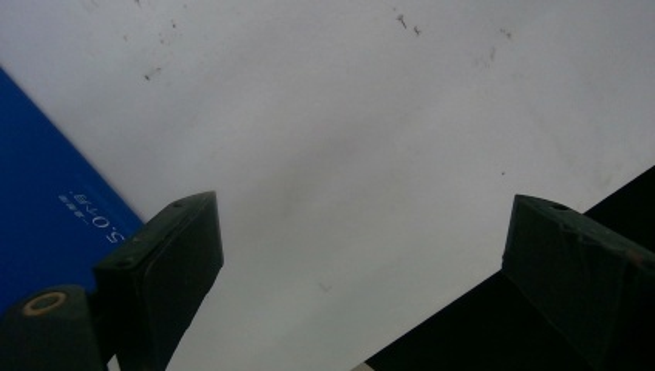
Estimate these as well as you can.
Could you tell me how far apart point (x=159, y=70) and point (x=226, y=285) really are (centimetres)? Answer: ~13.2 cm
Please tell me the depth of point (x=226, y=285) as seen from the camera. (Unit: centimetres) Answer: ~21.1 cm
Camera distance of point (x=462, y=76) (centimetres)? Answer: ~19.2 cm
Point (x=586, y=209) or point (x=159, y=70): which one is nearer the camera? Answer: point (x=159, y=70)
